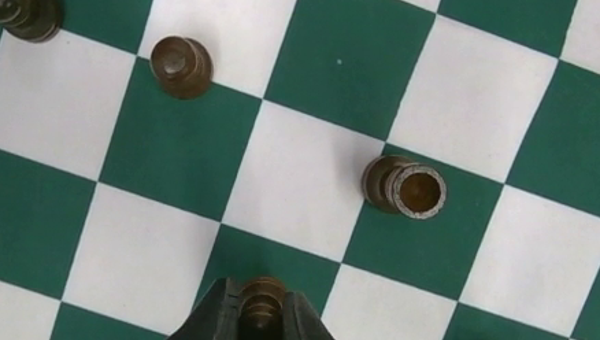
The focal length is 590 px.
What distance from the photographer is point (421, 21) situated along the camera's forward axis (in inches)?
6.71

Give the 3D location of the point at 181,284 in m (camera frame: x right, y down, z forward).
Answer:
(-0.035, 0.033, 0.169)

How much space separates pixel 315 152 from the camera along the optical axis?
17.0cm

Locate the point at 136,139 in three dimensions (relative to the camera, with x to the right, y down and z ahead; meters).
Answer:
(-0.046, -0.009, 0.166)

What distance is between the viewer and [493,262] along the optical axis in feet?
0.579

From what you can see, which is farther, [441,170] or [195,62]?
[441,170]

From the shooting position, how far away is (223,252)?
17.0 centimetres

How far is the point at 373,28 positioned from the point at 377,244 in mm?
61

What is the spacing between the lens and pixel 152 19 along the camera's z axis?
0.540ft

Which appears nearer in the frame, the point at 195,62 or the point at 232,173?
the point at 195,62

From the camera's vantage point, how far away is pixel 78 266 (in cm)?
16.6

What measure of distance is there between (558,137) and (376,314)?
0.073m

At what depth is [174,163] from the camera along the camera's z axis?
167 millimetres

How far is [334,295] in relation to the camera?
0.173 meters

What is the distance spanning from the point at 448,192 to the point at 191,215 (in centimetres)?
7.5

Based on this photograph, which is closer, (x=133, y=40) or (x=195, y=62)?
(x=195, y=62)

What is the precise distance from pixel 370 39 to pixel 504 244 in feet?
0.234

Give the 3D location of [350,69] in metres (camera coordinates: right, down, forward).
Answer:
(0.014, -0.028, 0.170)

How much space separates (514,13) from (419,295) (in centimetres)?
8.4

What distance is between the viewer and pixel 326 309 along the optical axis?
173mm

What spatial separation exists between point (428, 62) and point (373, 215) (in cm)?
4.6
